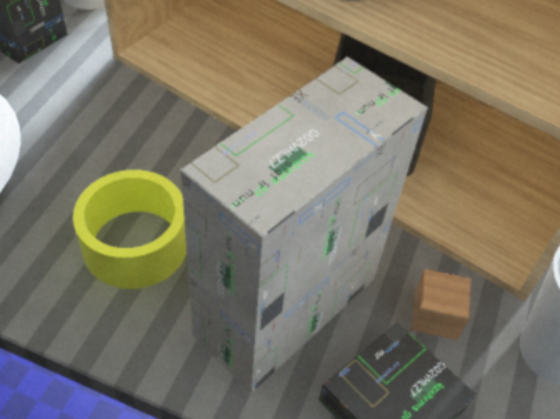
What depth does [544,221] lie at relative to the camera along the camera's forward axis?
652mm

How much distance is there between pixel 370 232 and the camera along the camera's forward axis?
0.517 meters

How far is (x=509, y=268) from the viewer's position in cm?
61.6

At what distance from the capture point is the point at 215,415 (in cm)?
52.4

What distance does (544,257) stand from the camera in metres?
0.558

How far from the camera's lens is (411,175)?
2.221ft
